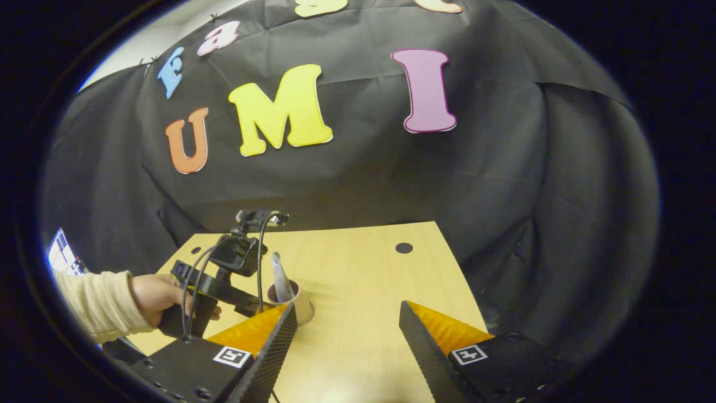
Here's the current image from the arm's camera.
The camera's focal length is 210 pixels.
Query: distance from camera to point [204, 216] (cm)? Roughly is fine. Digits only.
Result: 79
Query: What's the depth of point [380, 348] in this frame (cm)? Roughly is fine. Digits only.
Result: 30
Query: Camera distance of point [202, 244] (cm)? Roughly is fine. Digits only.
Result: 73
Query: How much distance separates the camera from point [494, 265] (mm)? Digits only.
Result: 736
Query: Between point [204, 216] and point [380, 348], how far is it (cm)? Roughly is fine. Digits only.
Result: 94
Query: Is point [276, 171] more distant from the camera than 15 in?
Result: yes
